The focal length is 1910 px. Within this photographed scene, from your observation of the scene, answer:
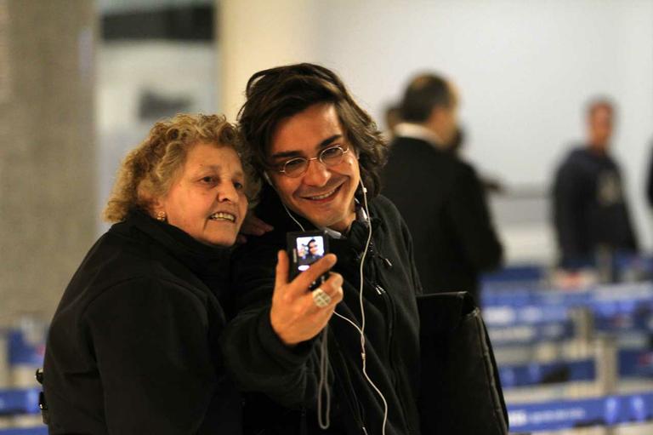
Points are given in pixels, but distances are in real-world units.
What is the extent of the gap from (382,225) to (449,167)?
3.27 m

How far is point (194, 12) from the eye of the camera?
55.2ft

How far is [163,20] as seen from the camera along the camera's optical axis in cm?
1669

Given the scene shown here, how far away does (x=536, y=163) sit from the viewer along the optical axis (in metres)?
20.2

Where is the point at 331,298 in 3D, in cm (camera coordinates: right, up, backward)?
(1, -13, -318)

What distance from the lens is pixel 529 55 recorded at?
20174 mm

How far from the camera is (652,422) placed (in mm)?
6667

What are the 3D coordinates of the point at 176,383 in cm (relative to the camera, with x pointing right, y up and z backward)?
(-26, -29, -332)

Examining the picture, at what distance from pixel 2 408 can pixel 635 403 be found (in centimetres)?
223

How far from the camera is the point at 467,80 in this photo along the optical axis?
19.7m

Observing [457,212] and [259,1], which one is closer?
[457,212]

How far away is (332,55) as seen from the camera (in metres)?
17.6

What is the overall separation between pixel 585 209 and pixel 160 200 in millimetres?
11359

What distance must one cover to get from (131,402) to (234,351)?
0.20 m

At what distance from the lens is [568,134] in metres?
20.4

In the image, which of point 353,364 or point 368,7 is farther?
point 368,7

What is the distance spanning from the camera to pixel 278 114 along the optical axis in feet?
12.1

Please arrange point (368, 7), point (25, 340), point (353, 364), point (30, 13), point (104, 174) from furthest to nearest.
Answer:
point (368, 7) → point (104, 174) → point (30, 13) → point (25, 340) → point (353, 364)

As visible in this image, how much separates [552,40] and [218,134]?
55.9 feet

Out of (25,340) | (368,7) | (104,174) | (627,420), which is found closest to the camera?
(627,420)

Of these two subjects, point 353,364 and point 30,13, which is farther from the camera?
point 30,13

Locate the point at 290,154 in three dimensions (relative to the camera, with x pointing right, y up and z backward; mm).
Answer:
(-70, 122, -3704)

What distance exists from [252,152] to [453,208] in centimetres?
364
